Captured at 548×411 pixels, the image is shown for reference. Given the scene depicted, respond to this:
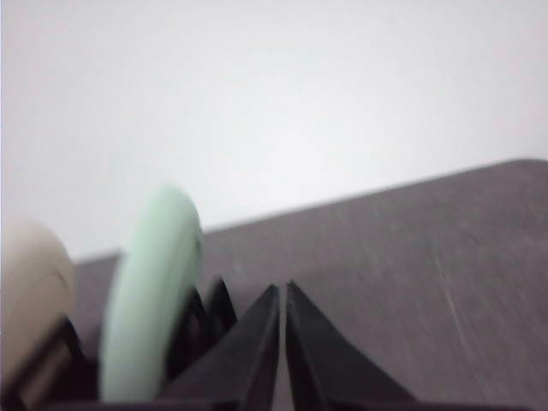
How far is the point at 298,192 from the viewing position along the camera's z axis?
29.69 inches

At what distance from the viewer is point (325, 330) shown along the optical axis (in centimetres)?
9.3

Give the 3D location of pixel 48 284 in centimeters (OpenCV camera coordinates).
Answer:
(-22.5, 7.8, 37.7)

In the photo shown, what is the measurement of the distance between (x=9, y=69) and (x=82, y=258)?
37.3 centimetres

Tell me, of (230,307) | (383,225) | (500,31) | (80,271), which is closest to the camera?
(230,307)

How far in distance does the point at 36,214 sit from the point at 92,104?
269 millimetres

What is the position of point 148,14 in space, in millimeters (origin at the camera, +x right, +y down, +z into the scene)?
(-221, -316, 649)

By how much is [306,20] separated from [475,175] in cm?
40.2

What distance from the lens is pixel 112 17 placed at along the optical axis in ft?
2.139

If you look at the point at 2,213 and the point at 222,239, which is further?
the point at 2,213

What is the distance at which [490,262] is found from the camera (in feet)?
1.444

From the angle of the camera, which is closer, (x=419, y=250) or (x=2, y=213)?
(x=419, y=250)

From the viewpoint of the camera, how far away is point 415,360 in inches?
13.18

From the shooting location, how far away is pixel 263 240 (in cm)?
65.9

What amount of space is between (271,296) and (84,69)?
0.716 metres

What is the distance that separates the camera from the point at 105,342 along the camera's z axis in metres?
0.249

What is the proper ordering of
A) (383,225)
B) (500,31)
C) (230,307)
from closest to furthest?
(230,307)
(383,225)
(500,31)

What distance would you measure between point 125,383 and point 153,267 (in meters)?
0.078

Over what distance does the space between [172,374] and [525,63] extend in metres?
0.715

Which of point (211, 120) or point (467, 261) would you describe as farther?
point (211, 120)

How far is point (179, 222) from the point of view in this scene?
30.4 cm

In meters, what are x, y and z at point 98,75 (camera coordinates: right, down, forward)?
(-0.323, -0.228, 0.688)

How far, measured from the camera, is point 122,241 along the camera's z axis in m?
0.797
